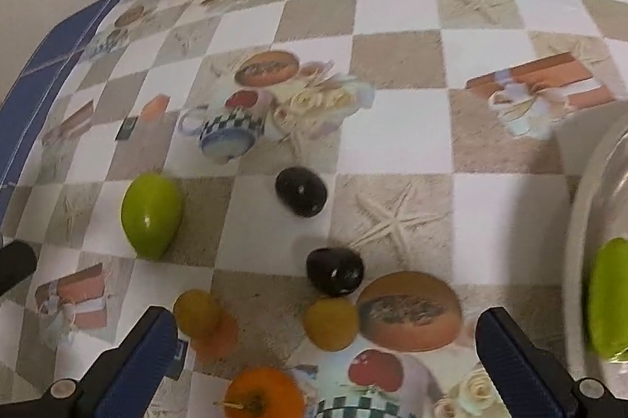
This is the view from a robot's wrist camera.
Input: Which arrow key, right or left, moves a cursor on this image from the small yellow fruit at (330, 324) toward the green mango at (621, 307)?
Output: right
Input: If arms enter from the left and right edges of the photo and the nearer arm always does the grasp, should the left arm take the green mango at (621, 307)?
Output: no
